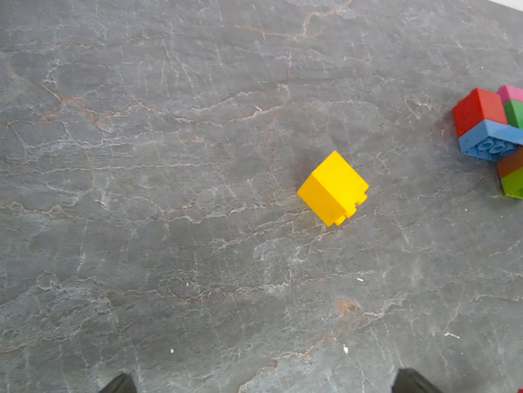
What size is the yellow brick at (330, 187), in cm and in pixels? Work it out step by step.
True span ≈ 4.3 cm
Opposite edges: (314, 170), (354, 212)
Span in pixels = √((354 − 314)² + (212 − 170)²) = 58 px
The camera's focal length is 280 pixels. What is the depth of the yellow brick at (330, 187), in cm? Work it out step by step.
Depth = focal length × true span ÷ span in pixels = 280 × 4.3 ÷ 58 = 20.8 cm
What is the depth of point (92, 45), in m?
0.232
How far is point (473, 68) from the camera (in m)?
0.370
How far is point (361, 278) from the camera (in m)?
0.230
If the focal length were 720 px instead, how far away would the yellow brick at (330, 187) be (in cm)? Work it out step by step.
Depth = focal length × true span ÷ span in pixels = 720 × 4.3 ÷ 58 = 53.4 cm
